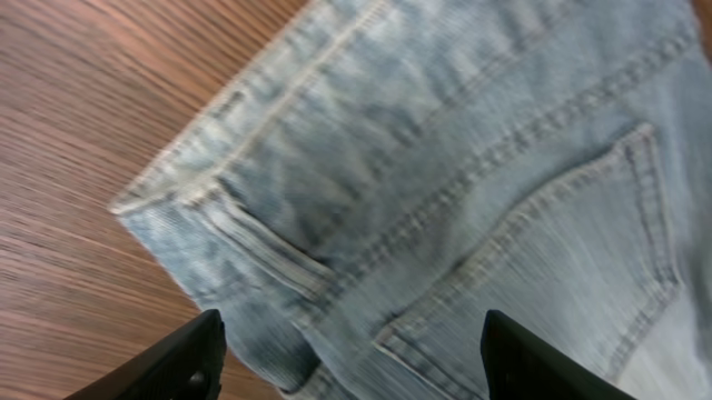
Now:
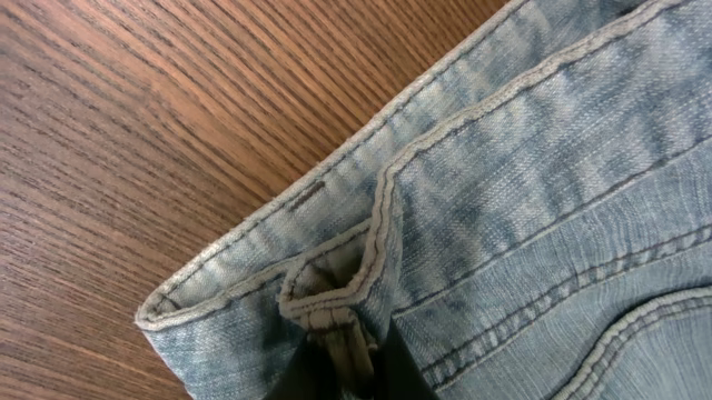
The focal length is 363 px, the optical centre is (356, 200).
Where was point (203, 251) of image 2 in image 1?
[157, 156]
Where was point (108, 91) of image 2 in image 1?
[64, 31]
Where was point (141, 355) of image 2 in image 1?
[126, 241]
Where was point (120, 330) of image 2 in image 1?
[107, 222]
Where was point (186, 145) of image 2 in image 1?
[133, 71]
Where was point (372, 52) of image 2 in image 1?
out of view
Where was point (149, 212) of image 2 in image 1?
[114, 128]
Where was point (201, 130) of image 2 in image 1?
[143, 58]
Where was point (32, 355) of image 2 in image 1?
[46, 242]
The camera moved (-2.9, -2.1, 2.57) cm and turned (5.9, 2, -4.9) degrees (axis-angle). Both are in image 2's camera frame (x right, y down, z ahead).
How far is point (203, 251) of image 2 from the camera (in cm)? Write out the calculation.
Match in image 1: (157, 156)
Lens distortion: small
Without the rotation = (157, 156) rotated by (-5.9, -2, 4.9) degrees = (145, 176)
Parallax in y = 176 - 251 = -75 px
Pixels from centre = 176 - 200 = -24 px
Depth = (focal length * move down - pixels from centre * move ahead) / parallax = (363 * (-2.1) - (-24) * 2.57) / (-75) = (-762.3 - (-61.68)) / (-75) = -700.62 / (-75) = 9.3 cm
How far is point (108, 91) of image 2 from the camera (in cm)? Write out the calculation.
Match in image 1: (64, 31)
Lens distortion: small
Without the rotation = (64, 31) rotated by (-5.9, -2, 4.9) degrees = (70, 47)
Parallax in y = 47 - 91 = -44 px
Pixels from centre = 47 - 200 = -153 px
Depth = (focal length * move down - pixels from centre * move ahead) / parallax = (363 * (-2.1) - (-153) * 2.57) / (-44) = (-762.3 - (-393.21)) / (-44) = -369.09 / (-44) = 8.4 cm
